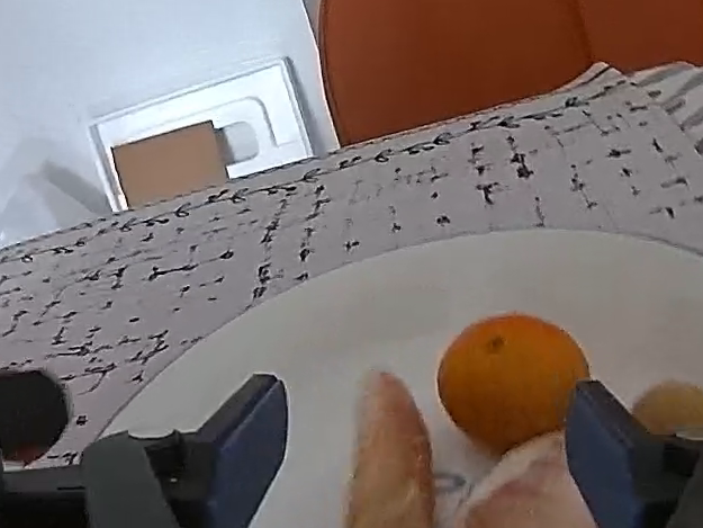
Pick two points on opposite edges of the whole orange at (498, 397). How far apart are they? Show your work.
True size ~ 4.0 cm
Endpoints: (473, 442), (544, 319)
Size in the image = sqrt((544 - 473)**2 + (442 - 319)**2) = 142 px
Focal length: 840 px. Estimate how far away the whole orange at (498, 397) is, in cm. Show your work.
Distance = focal length * true size / size in the image = 840 * 4.0 / 142 = 23.7 cm
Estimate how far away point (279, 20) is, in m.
1.71
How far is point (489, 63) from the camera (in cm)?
72.9
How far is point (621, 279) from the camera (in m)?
0.26
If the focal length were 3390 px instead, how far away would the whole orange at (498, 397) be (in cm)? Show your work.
Distance = focal length * true size / size in the image = 3390 * 4.0 / 142 = 95.5 cm
